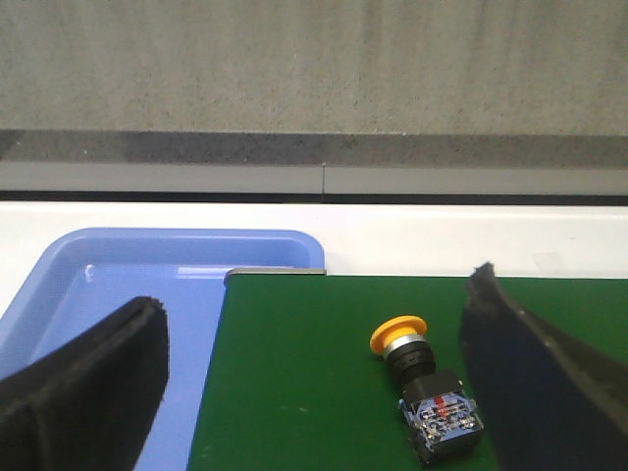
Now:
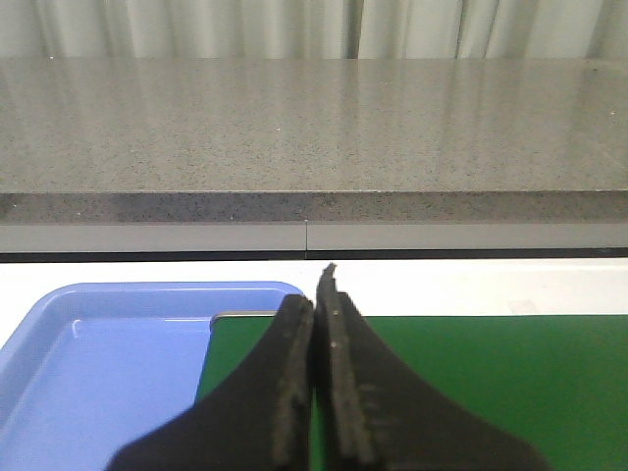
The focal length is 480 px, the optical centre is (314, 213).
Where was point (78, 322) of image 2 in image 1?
[91, 267]
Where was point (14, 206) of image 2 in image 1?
[17, 143]
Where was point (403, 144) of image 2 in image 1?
[432, 76]
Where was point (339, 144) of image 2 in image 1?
[360, 75]
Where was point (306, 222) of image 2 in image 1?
[324, 165]
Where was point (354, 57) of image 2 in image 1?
out of view
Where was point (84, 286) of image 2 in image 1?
[96, 230]
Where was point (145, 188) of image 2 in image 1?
[153, 126]
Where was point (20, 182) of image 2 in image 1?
[21, 116]
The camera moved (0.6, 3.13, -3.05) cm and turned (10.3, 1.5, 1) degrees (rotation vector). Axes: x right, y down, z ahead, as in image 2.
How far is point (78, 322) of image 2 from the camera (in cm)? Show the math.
Same point in image 1: (91, 267)
Lens distortion: small
Corrected for the turn = (91, 267) rotated by (-10.3, -1.5, -1) degrees = (68, 363)
Parallax in y = 363 - 322 = 41 px
Pixels from centre = 363 - 213 = 150 px
Depth = (focal length · move down - pixels from centre · move ahead) / parallax = (480 · 3.13 - 150 · (-3.05)) / 41 = (1502.4 - (-457.5)) / 41 = 1959.9 / 41 = 47.8 cm
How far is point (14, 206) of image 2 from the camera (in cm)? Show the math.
Same point in image 1: (17, 143)
Lens distortion: small
Corrected for the turn = (17, 143) rotated by (-10.3, -1.5, -1) degrees = (2, 235)
Parallax in y = 235 - 206 = 29 px
Pixels from centre = 235 - 213 = 22 px
Depth = (focal length · move down - pixels from centre · move ahead) / parallax = (480 · 3.13 - 22 · (-3.05)) / 29 = (1502.4 - (-67.1)) / 29 = 1569.5 / 29 = 54.1 cm
